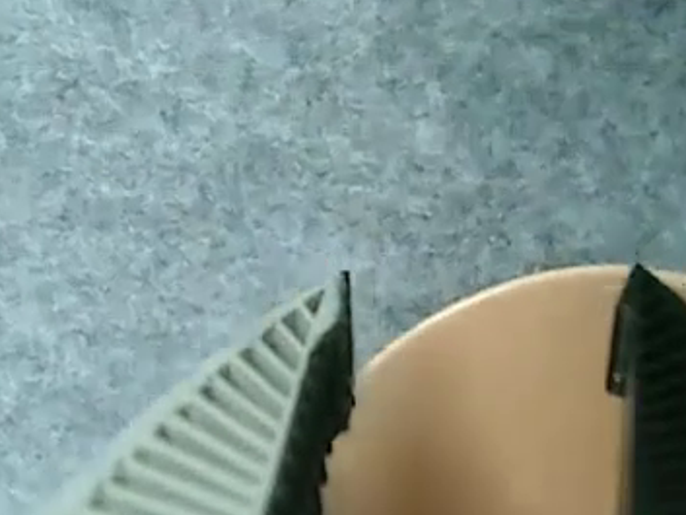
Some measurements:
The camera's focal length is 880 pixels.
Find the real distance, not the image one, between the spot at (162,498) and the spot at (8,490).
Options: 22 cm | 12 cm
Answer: 12 cm
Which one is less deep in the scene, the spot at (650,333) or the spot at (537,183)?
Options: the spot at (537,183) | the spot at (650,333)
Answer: the spot at (650,333)
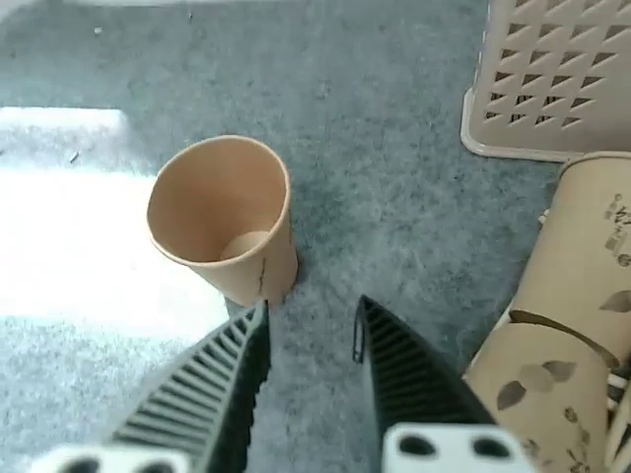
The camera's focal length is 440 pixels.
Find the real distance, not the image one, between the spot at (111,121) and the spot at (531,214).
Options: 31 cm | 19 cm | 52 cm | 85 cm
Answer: 31 cm
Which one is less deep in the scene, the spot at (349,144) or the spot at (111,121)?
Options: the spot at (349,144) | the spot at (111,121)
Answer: the spot at (349,144)
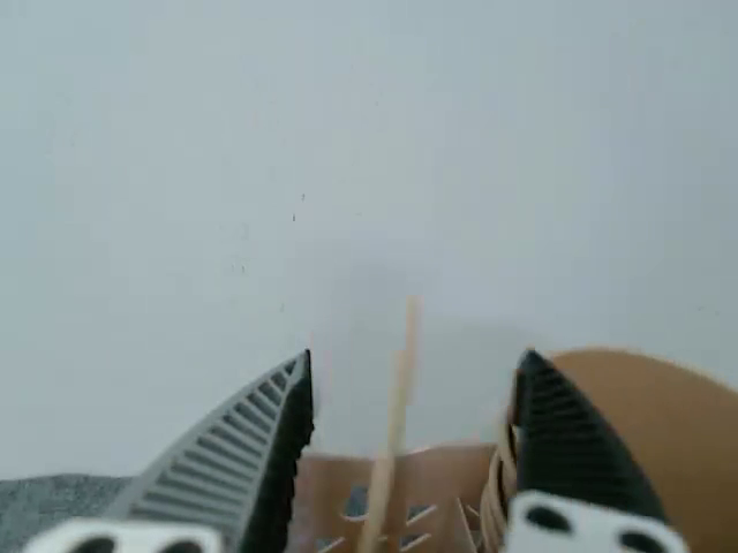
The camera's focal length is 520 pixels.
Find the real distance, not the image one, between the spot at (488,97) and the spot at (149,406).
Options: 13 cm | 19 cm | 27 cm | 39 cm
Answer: 27 cm
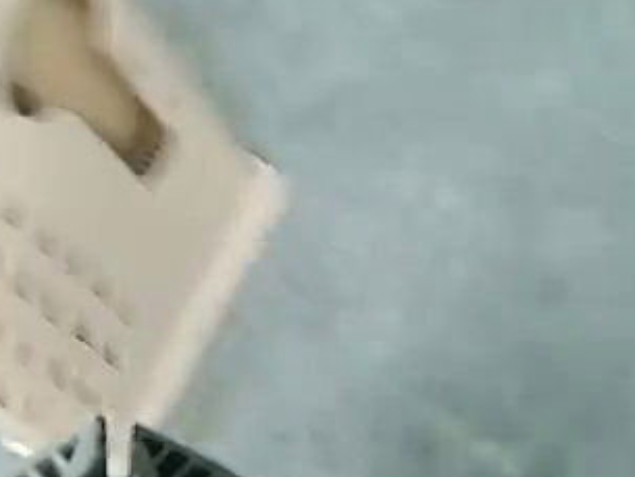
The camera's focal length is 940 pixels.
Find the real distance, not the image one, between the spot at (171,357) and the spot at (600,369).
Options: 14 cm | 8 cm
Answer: 14 cm
